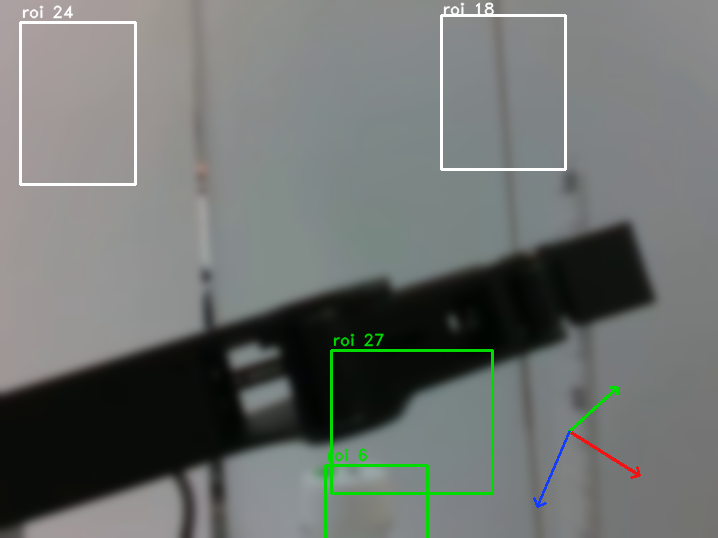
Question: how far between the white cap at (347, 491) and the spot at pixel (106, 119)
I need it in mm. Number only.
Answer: 581

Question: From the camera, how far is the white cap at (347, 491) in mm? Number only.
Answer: 254

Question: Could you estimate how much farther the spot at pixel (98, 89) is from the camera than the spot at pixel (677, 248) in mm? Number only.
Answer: 307

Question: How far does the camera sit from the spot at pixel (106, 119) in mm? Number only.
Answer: 735

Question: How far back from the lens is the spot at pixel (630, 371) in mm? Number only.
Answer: 448

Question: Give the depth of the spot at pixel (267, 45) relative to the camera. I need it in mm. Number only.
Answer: 708

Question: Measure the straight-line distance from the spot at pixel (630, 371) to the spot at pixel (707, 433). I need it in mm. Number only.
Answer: 54

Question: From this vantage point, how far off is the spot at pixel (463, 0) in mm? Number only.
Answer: 533

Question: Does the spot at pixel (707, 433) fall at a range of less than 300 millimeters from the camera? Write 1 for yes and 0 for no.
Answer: 0

